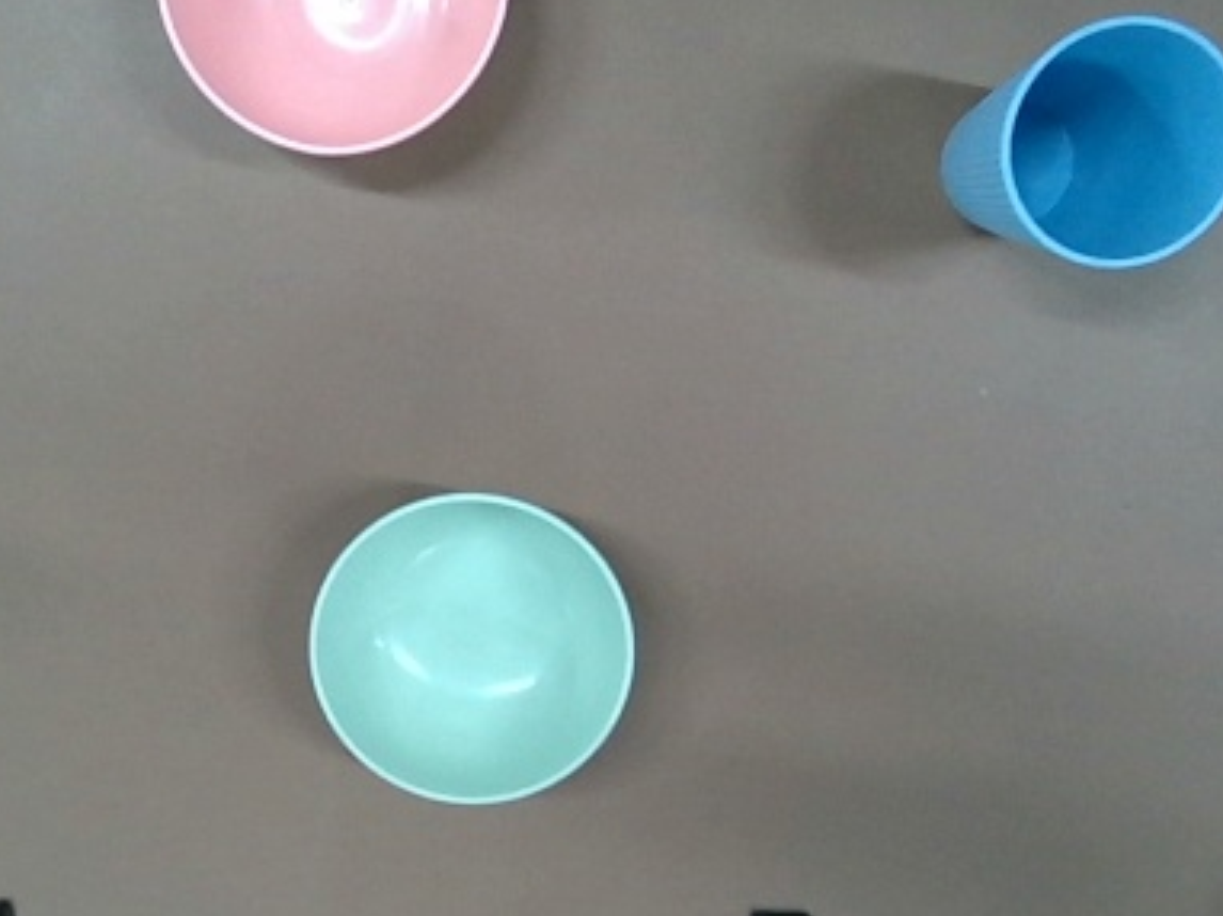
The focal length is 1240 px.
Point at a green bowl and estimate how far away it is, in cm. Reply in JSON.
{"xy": [472, 626], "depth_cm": 56.1}
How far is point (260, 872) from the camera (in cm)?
59.2
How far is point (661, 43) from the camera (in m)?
0.511
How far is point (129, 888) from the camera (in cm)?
59.7
